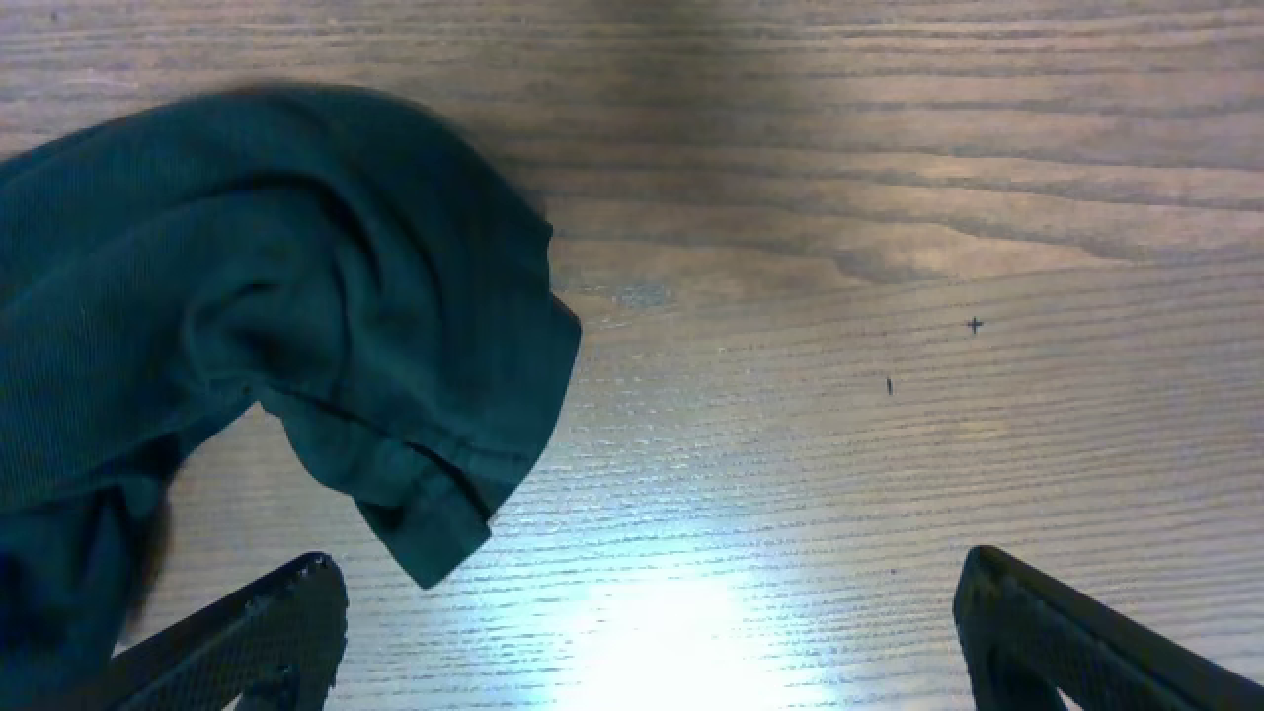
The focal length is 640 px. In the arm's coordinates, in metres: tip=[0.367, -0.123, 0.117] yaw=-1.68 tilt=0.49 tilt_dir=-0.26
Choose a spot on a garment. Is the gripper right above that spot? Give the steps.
Garment: at (273, 249)
Spot straight below the gripper: (604, 465)
Offset right in the picture ≈ -0.097 m
Offset up in the picture ≈ 0.067 m
Picture right, in the arm's axes = (cos(yaw), sin(yaw)) = (cos(-1.68), sin(-1.68)) = (-0.109, -0.994)
Picture up, in the arm's axes = (-sin(yaw), cos(yaw)) = (0.994, -0.109)
Move = offset right × picture right + offset up × picture up = -0.097 × (-0.109, -0.994) + 0.067 × (0.994, -0.109) = (0.077, 0.089) m
Goal = tip + move = (0.367, -0.123) + (0.077, 0.089) = (0.444, -0.034) m
Distance to move = √(0.077² + 0.089²) = 0.118 m
Lined up (within 0.02 m)? 0.118 ≥ 0.02, so no
